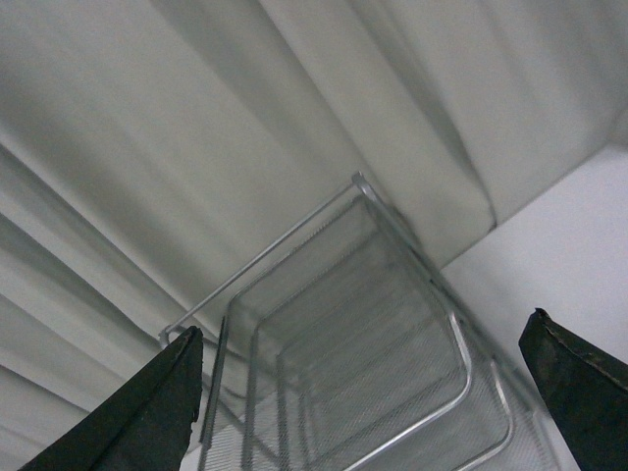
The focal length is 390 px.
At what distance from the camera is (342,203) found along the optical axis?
1.860 feet

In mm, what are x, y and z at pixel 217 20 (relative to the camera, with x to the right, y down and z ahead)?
(-108, -245, 432)

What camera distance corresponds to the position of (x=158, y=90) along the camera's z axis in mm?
458

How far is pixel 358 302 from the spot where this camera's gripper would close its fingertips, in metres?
0.493

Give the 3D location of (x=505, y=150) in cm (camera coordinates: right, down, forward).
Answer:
(26.0, -12.2, 52.7)

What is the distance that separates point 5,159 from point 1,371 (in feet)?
1.127

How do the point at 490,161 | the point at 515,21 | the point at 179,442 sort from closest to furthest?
the point at 179,442, the point at 515,21, the point at 490,161

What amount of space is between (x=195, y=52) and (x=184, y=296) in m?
0.325

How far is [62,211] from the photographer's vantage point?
491mm

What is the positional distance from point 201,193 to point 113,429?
1.589ft

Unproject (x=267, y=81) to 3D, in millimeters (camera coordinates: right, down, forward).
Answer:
(-57, -192, 473)

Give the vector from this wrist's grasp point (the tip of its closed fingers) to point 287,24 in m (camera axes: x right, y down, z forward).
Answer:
(-0.036, -0.253, 0.314)

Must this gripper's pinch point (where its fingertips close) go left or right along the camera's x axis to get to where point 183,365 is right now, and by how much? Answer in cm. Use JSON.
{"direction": "left", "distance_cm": 3.7}

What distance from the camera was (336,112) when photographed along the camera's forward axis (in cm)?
48.6

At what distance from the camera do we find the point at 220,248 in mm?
561

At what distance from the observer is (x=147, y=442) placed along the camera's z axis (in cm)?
7.3

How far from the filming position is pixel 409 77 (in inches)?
19.00

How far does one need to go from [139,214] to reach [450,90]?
0.430 m

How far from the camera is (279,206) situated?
1.802 feet

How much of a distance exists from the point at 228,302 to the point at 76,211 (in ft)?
0.795

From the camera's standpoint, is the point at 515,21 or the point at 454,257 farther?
the point at 454,257

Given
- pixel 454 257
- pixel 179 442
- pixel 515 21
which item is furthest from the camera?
pixel 454 257

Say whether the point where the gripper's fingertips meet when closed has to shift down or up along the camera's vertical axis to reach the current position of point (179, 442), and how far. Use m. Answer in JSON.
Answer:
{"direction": "down", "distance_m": 0.022}

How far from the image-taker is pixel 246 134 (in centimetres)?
50.1

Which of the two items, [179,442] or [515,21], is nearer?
[179,442]

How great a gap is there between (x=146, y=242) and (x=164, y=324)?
12.6 cm

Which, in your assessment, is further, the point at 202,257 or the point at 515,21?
the point at 202,257
